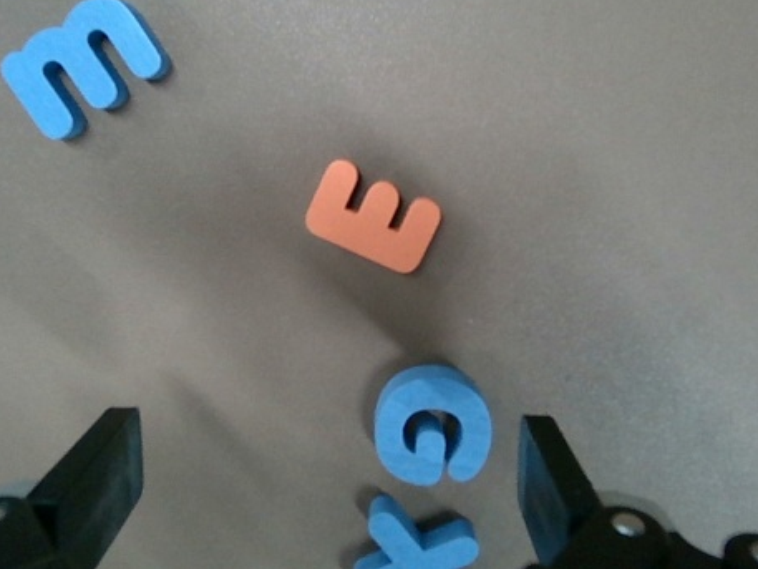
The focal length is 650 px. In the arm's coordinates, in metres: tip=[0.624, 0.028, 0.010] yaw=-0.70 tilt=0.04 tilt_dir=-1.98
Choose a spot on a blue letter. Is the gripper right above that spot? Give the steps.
Blue letter: pixel (70, 48)
Spot straight below the gripper: (334, 416)
Error right in the picture ≈ -0.063 m
Error up in the picture ≈ 0.101 m
Picture right, in the arm's axes = (cos(yaw), sin(yaw)) = (cos(-0.70), sin(-0.70)) = (0.765, -0.644)
Picture up, in the arm's axes = (-sin(yaw), cos(yaw)) = (0.644, 0.765)
Move = error right × picture right + error up × picture up = -0.063 × (0.765, -0.644) + 0.101 × (0.644, 0.765) = (0.017, 0.118) m
Target = tip + move = (0.624, 0.028) + (0.017, 0.118) = (0.641, 0.146) m
Length of the move = √(0.017² + 0.118²) = 0.119 m
Lined up (within 0.02 m)? 0.119 ≥ 0.02, so no
